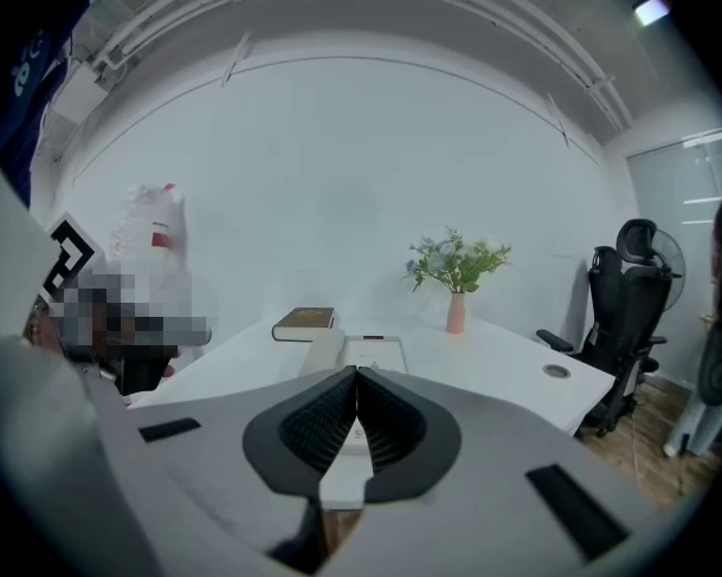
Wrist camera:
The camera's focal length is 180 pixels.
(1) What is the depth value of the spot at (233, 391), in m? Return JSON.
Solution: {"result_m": 0.242}
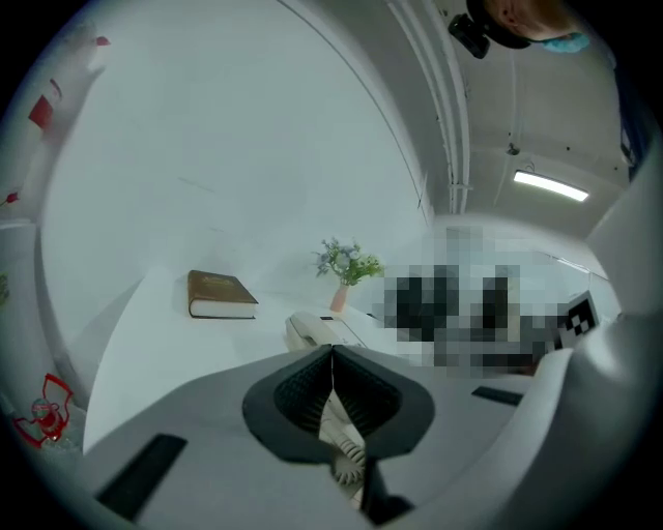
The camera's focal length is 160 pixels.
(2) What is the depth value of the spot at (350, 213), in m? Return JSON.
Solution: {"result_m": 0.880}
